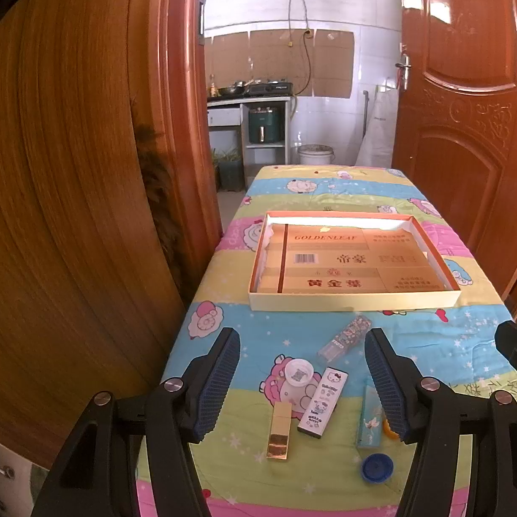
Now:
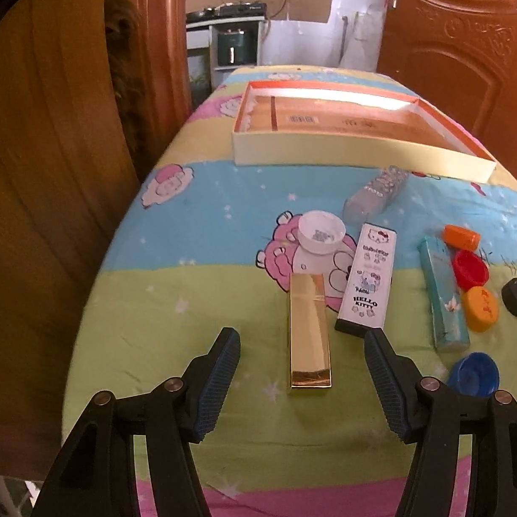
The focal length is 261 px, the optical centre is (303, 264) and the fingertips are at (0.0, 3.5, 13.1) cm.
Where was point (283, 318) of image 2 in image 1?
[270, 422]
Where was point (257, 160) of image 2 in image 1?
[266, 308]
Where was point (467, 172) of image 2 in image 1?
[433, 303]
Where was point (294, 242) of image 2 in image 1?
[283, 377]
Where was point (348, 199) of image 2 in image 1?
[319, 352]
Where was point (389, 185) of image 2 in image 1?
[351, 337]
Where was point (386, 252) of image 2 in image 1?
[336, 389]
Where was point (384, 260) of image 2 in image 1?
[333, 394]
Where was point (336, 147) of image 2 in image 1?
[322, 302]
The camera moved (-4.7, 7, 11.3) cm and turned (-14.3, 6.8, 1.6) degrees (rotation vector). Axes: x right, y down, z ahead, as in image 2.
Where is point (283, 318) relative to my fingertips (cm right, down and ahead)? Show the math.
Same point in image 1: (270, 422)
Lens distortion: too large to triangulate
Depth ≈ 13.6 cm
Right of the camera = (x - centre x) * depth / focal length = (283 - 303) * 13.6 / 261 = -1.0 cm
Down from the camera = (y - centre y) * depth / focal length = (318 - 264) * 13.6 / 261 = 2.8 cm
From the fingertips = (right, down, depth) - fingertips = (-1.0, 2.8, 13.6) - (0.0, 3.5, 13.1) = (-1.0, -0.7, 0.5) cm
Would closing now pinch that exact spot? maybe
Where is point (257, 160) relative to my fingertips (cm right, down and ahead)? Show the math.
Same point in image 1: (266, 308)
Lens distortion: too large to triangulate
Depth ≈ 21.9 cm
Right of the camera ≈ -4.2 cm
Down from the camera ≈ -9.4 cm
From the fingertips = (right, down, depth) - fingertips = (-4.2, -9.4, 21.9) - (0.0, 3.5, 13.1) = (-4.2, -12.9, 8.8) cm
Would closing now pinch that exact spot? no
